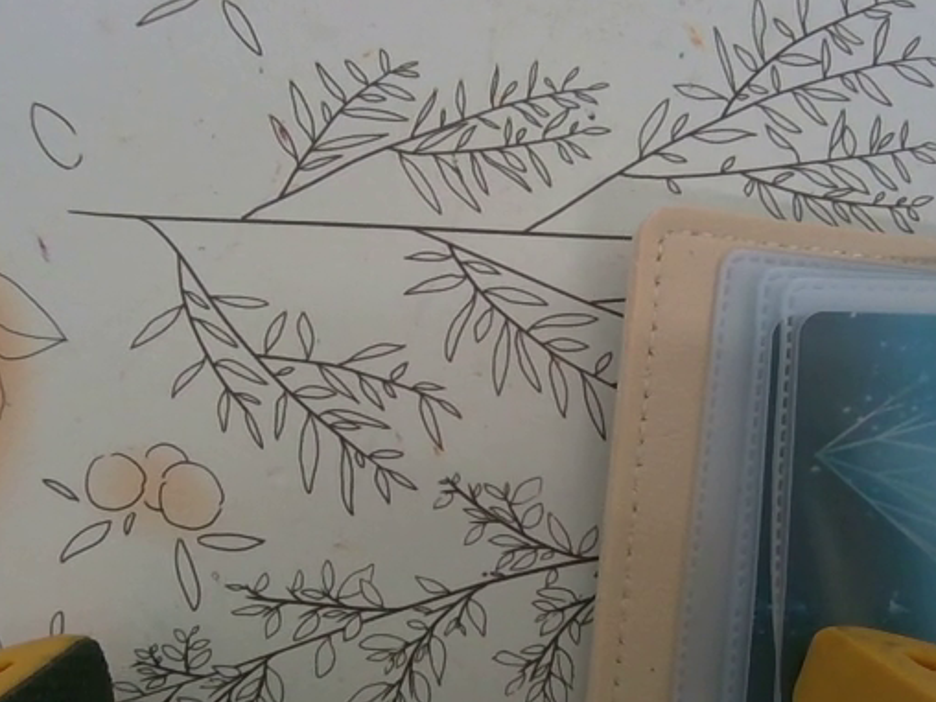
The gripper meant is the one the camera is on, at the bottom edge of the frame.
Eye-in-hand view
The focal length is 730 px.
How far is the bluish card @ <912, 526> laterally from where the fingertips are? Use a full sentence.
The left-right offset of the bluish card @ <912, 526> with respect to the end effector is 5 cm to the right.
